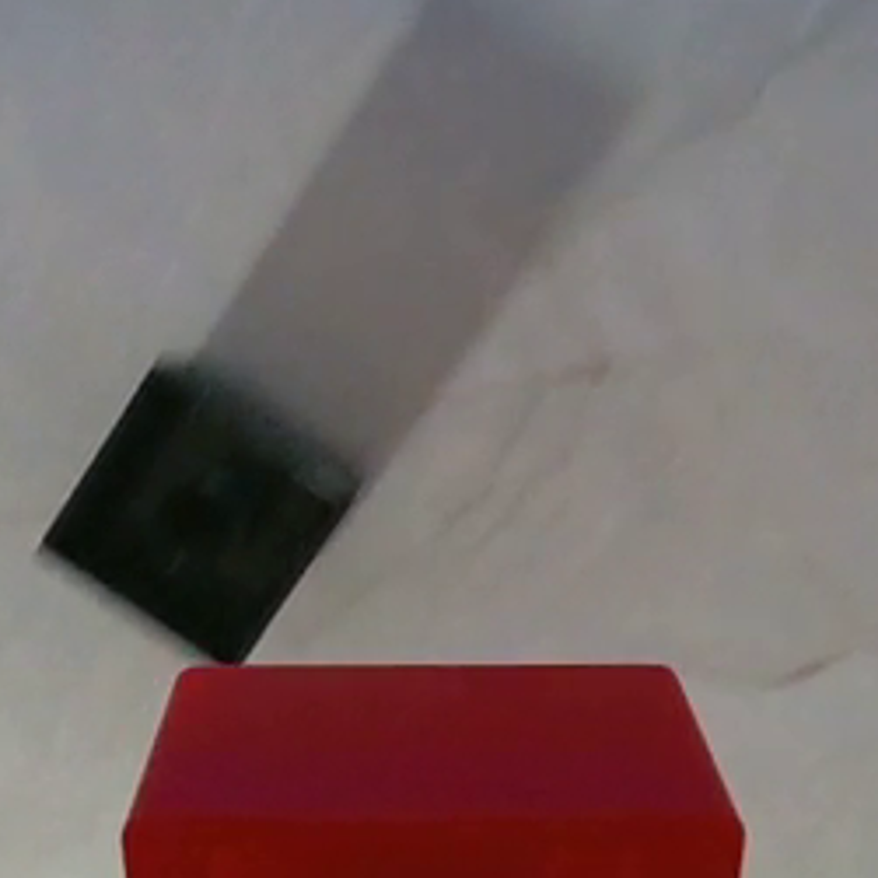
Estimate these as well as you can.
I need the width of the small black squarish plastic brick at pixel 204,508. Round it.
around 3 centimetres
